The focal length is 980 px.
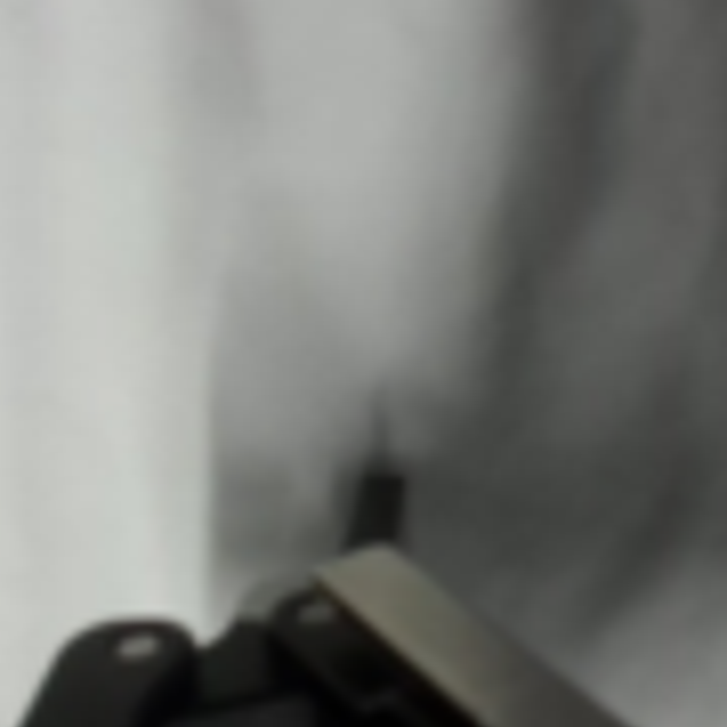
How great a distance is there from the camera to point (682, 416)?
0.141 meters

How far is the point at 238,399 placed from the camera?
0.151 metres

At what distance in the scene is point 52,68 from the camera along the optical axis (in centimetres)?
14.1

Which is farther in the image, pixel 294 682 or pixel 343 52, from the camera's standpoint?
pixel 343 52

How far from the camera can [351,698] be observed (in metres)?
0.096

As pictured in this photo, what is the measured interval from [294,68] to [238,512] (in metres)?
0.068

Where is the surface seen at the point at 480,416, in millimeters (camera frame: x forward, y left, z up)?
(146, -18, -8)

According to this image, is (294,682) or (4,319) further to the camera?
(4,319)

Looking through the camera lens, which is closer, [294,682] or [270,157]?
[294,682]

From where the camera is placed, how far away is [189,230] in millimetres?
144

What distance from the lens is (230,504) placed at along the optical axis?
15.6 cm

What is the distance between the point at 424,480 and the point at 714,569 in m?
0.047

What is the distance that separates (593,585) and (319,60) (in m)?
0.089

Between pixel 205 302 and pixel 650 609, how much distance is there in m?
0.083

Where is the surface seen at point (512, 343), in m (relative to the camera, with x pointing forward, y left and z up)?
(0.142, -0.022, 0.003)

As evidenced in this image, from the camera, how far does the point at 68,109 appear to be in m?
0.142

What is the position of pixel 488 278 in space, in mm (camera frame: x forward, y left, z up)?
(139, -18, 12)

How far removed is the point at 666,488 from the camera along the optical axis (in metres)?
0.144

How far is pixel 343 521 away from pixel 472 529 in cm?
2.0

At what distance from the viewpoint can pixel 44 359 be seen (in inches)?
6.05

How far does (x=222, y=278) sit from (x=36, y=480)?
0.046m
